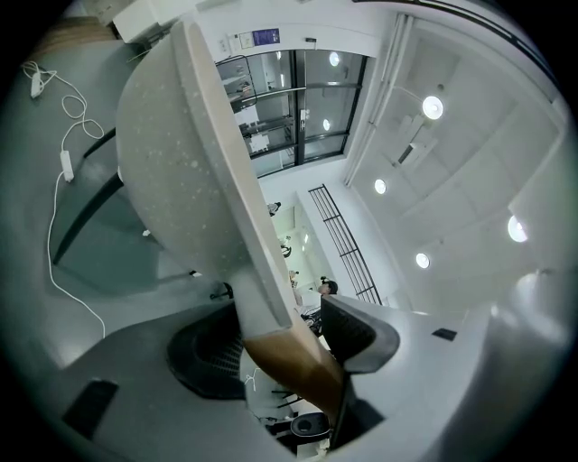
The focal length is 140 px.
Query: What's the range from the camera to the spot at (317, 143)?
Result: Maybe 381 cm.
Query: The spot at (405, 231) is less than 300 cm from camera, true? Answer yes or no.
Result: No
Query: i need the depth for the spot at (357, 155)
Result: Looks like 397 cm.
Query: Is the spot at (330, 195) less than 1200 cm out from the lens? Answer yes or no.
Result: Yes
